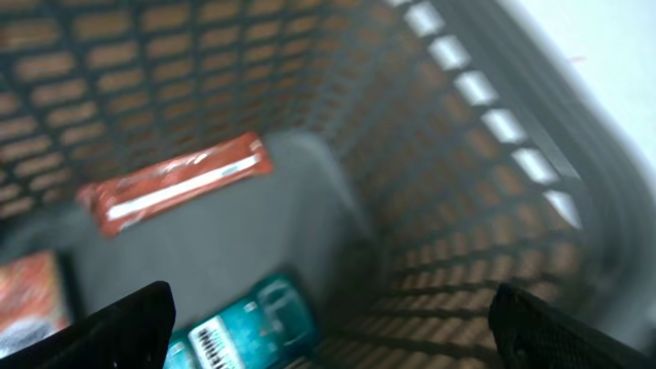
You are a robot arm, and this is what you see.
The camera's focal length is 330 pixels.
Would moving the gripper 0.1 meters in its pointing direction leave it still before the long red packet near [124, 200]? (Y/N)
Y.

Checking alignment with the long red packet near [124, 200]: does the arm go left or right?
Left.

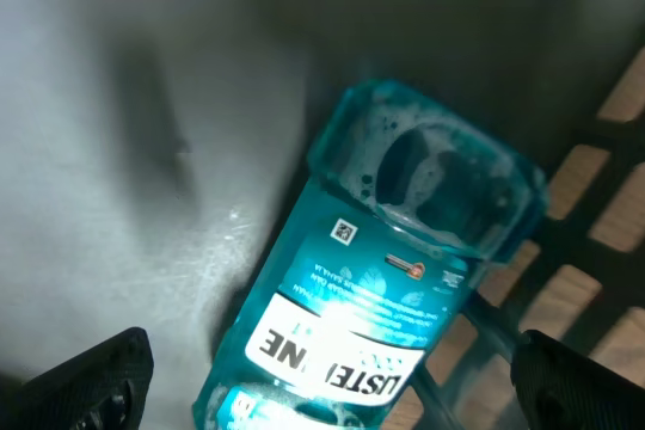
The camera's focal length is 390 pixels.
Would moving the gripper 0.047 meters in its pointing direction leave it still before the bottle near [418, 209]? (Y/N)
N.

Checking alignment with the bottle: does the arm go left or right?
Right.

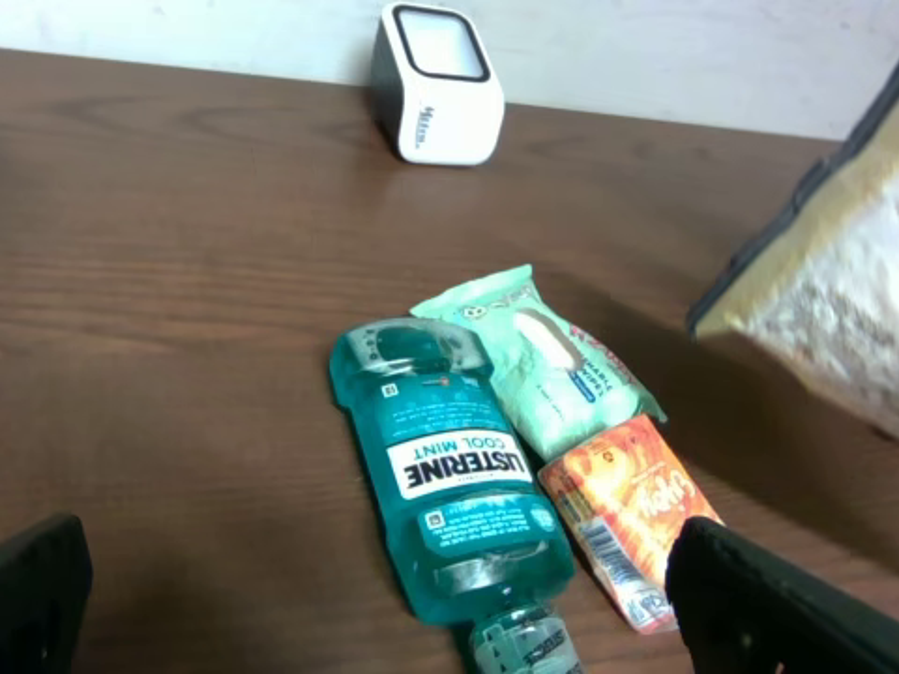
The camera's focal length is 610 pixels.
Would moving the gripper 0.2 meters in its pointing direction leave it still before the blue mouthwash bottle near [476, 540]? (Y/N)
N.

Checking alignment with the snack packet near [626, 497]: does the arm go left or right?
Right.

